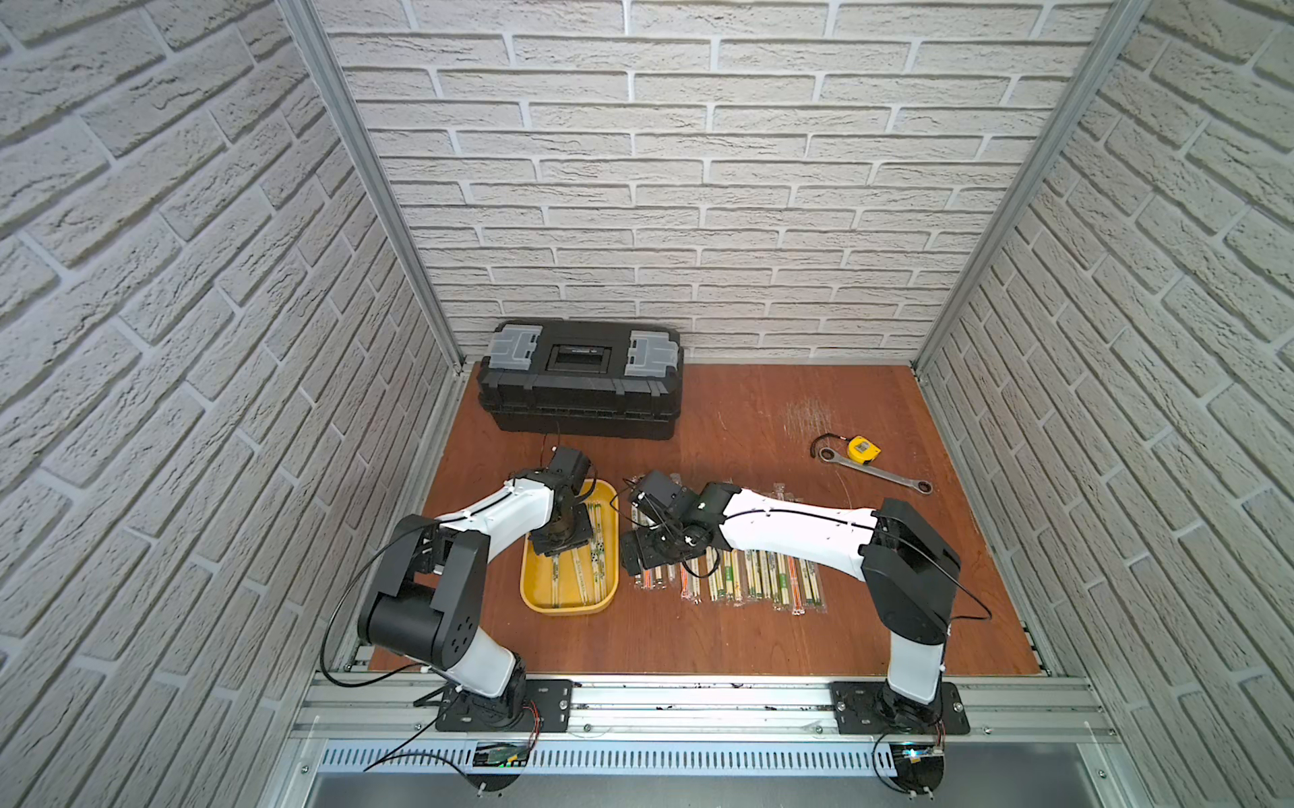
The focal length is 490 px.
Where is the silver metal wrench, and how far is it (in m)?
(830, 456), 1.053 m
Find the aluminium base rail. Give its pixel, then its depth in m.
(728, 728), 0.750 m
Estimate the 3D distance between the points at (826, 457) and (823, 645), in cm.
38.0
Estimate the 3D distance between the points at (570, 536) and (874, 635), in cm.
54.2
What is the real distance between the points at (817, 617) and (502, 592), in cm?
55.6
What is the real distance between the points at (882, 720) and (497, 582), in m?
0.671
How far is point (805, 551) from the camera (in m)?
0.544
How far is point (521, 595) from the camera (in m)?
0.803
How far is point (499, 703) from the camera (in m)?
0.636
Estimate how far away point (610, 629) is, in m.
0.834
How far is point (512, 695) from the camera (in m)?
0.664
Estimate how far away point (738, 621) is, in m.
0.846
